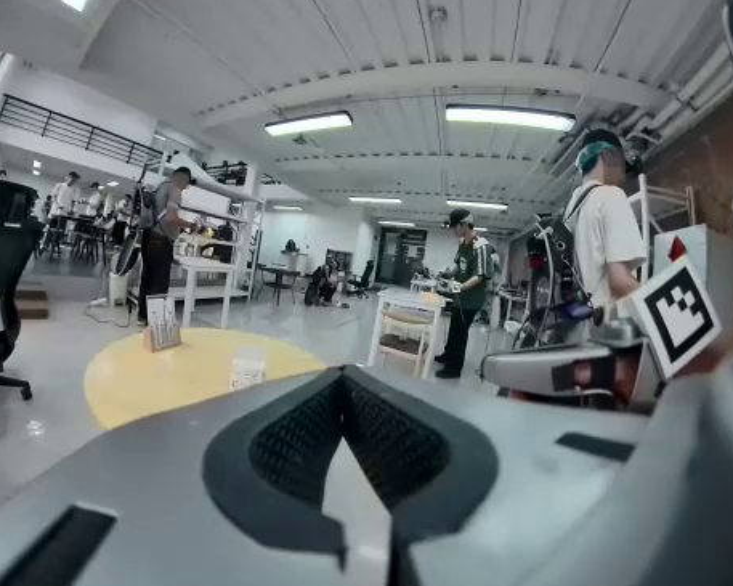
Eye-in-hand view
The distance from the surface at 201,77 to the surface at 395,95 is 2.33 meters.
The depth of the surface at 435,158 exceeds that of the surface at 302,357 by 2.72 meters.
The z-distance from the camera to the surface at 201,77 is 1.72 meters.
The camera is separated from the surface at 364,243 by 4.97 meters.
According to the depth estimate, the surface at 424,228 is 5.26 meters from the camera.
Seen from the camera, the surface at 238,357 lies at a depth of 0.46 meters.
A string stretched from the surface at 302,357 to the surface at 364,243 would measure 4.40 meters.
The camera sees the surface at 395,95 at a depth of 2.13 meters.
